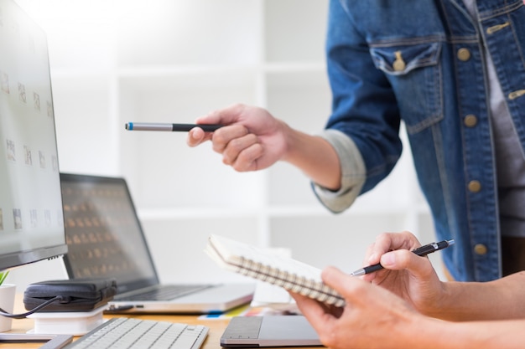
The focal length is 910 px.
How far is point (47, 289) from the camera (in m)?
1.162
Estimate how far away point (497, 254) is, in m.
1.483
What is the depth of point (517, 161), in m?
1.474
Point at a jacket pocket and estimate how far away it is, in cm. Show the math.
Position in the image: (413, 79)
Opposite edges: (398, 42), (429, 125)
Size in the image = sqrt((429 - 398)^2 + (125 - 42)^2) = 89 px
Real size ≈ 15.1 cm
Distance from the camera = focal length * real size / size in the image = 910 * 15.1 / 89 = 154.4 cm
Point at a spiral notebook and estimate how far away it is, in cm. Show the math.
Position in the image: (272, 268)
Opposite edges: (208, 243), (344, 300)
Size in the image = sqrt((344 - 208)^2 + (300 - 243)^2) = 147 px
Real size ≈ 15.8 cm
Distance from the camera = focal length * real size / size in the image = 910 * 15.8 / 147 = 97.8 cm
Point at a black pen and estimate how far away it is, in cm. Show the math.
Position in the image: (416, 251)
Opposite edges: (350, 274), (454, 241)
Size in the image = sqrt((454 - 350)^2 + (274 - 241)^2) = 109 px
Real size ≈ 13.8 cm
Distance from the camera = focal length * real size / size in the image = 910 * 13.8 / 109 = 115.2 cm
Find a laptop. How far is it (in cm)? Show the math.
Position in the image: (129, 252)
Opposite edges: (60, 185), (220, 312)
Size in the image = sqrt((220 - 60)^2 + (312 - 185)^2) = 204 px
Real size ≈ 33.4 cm
Distance from the camera = focal length * real size / size in the image = 910 * 33.4 / 204 = 149.0 cm
